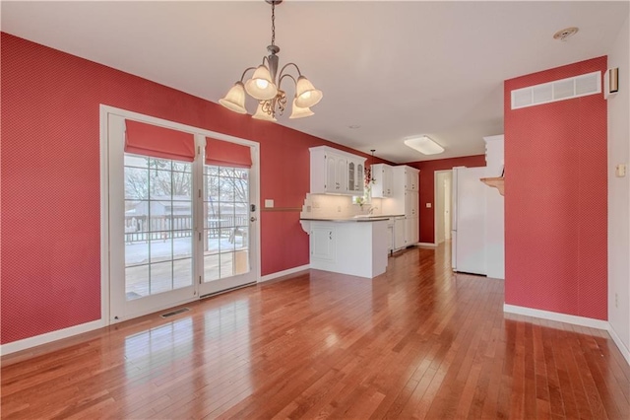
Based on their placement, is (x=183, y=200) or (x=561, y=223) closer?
(x=561, y=223)

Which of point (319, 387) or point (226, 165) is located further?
point (226, 165)

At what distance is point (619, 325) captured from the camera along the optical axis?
7.71ft

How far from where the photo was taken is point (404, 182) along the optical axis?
7617 mm

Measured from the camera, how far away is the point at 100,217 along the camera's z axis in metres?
2.80

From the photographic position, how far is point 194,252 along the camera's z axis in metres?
3.60

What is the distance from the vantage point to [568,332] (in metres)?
2.61

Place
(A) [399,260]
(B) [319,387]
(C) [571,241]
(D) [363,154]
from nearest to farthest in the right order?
(B) [319,387], (C) [571,241], (A) [399,260], (D) [363,154]

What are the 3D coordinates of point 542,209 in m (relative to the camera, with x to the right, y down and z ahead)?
(2.38, -0.01, 2.93)

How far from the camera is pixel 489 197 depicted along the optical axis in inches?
179

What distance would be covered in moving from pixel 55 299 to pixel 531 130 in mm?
4949

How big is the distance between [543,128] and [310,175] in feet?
11.8

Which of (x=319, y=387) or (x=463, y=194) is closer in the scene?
(x=319, y=387)

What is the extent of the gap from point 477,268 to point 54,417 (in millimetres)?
5398

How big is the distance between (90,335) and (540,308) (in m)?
4.50

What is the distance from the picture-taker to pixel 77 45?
2480 millimetres

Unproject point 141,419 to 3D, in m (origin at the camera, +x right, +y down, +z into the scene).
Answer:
(-0.97, 1.17, 1.56)

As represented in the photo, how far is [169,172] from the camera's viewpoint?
3.35 m

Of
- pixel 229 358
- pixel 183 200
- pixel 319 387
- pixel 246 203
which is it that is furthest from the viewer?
pixel 246 203

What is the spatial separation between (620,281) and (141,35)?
4.48 meters

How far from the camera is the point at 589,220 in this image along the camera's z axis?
2.71 meters

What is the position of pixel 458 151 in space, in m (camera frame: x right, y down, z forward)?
(3.60, -1.47, 7.05)

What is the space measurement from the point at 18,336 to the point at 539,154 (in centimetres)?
514
